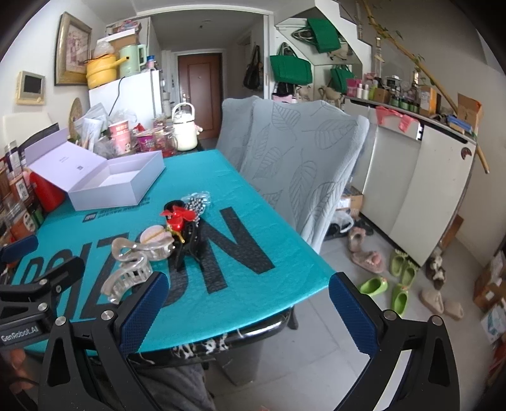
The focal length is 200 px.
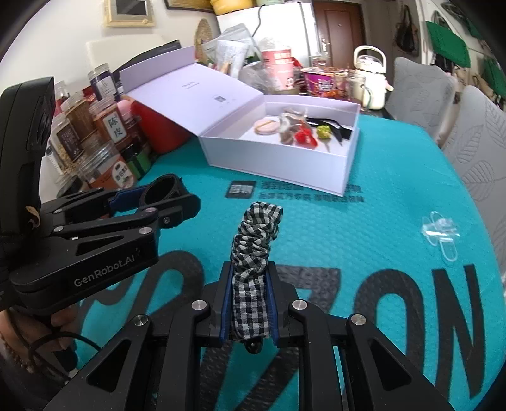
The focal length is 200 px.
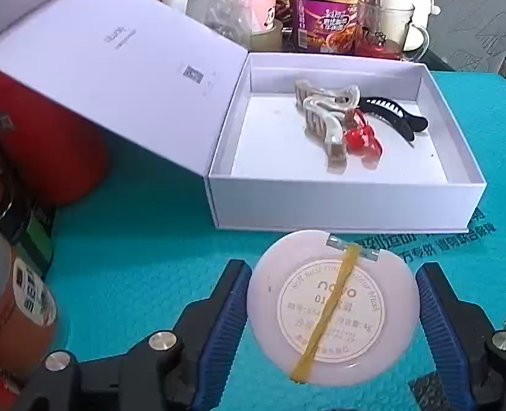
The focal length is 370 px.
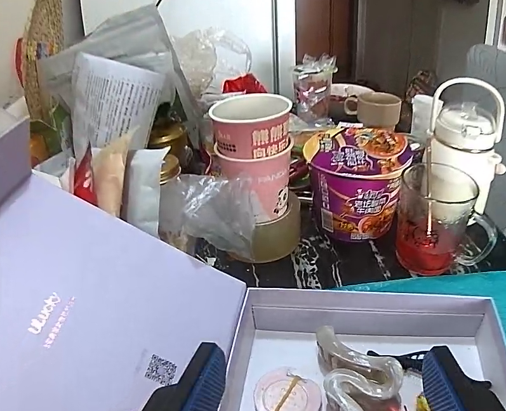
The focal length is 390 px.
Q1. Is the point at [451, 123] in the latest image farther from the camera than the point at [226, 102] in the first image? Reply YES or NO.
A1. NO.

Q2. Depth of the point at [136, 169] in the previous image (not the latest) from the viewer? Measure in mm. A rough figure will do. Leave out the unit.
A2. 374

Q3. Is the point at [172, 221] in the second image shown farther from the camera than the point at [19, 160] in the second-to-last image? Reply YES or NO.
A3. NO.

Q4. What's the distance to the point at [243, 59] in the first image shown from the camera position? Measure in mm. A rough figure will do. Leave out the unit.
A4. 2432

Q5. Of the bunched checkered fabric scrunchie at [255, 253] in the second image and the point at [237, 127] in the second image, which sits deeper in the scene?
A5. point at [237, 127] in the second image

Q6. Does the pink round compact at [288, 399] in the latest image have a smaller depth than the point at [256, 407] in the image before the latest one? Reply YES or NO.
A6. NO.

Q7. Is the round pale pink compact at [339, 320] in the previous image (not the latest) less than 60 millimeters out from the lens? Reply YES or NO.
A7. NO.

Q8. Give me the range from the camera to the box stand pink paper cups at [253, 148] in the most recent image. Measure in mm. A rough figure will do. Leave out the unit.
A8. 387

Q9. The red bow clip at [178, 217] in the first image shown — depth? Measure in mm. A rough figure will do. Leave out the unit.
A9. 270

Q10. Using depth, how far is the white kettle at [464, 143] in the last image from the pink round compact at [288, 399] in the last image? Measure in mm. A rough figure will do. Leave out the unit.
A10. 346

